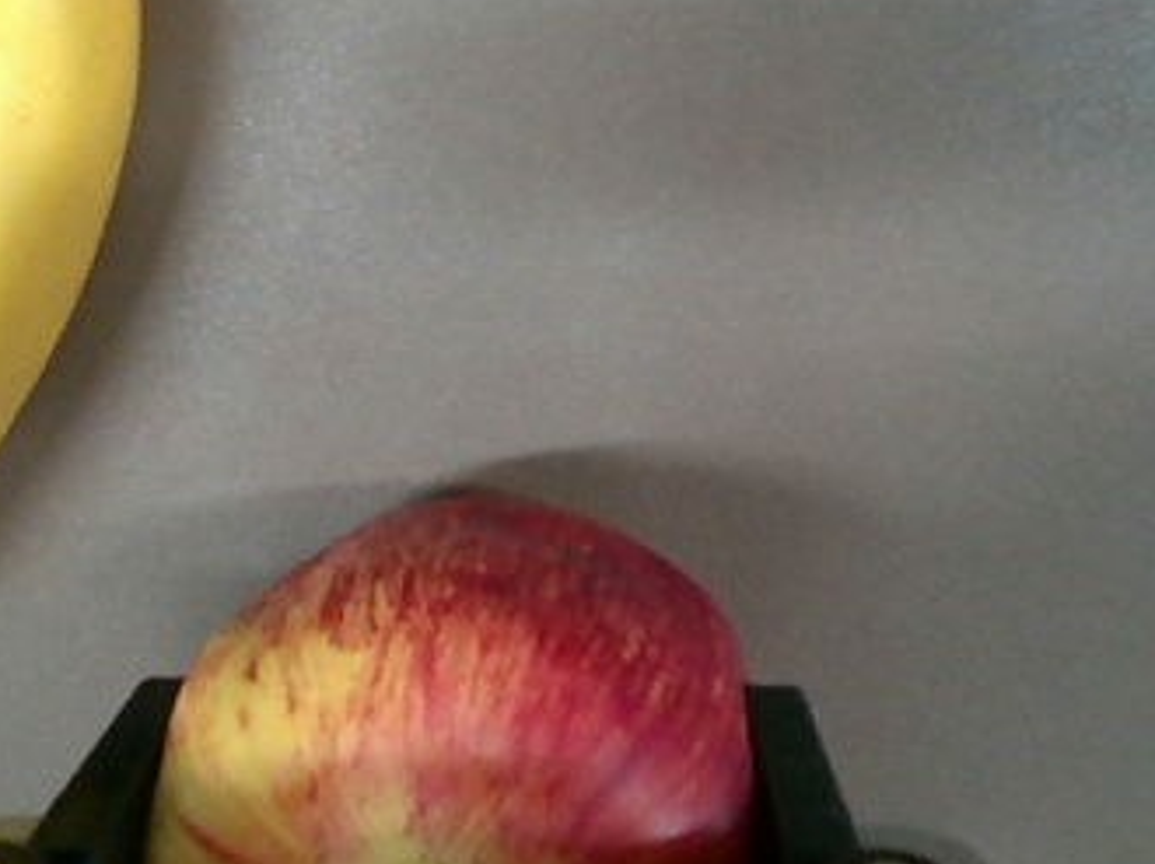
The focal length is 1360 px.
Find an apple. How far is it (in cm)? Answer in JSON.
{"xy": [453, 844], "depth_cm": 12.0}
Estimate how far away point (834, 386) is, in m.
0.178
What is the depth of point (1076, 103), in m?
0.173
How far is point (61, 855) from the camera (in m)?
0.121
